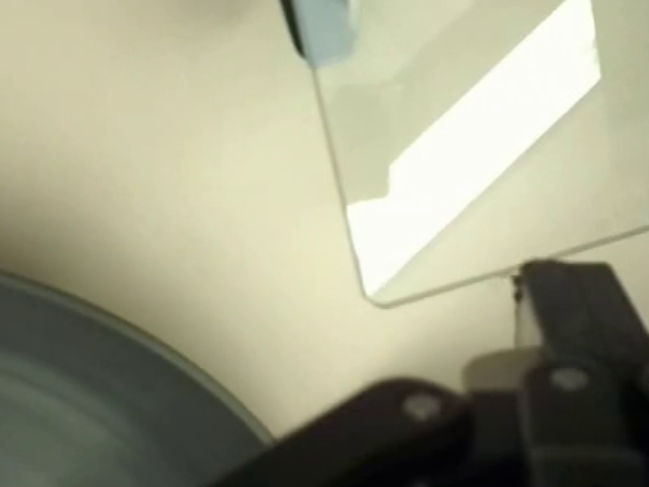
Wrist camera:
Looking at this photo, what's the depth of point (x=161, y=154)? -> 257 millimetres.
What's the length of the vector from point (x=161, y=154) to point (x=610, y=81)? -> 119 millimetres.
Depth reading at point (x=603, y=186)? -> 286 millimetres.
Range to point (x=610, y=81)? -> 277 millimetres.
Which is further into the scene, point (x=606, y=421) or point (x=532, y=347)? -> Point (x=532, y=347).
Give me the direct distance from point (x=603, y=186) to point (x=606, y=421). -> 177 millimetres.
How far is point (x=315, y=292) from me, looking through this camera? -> 277 millimetres.
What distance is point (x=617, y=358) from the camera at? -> 135 millimetres.
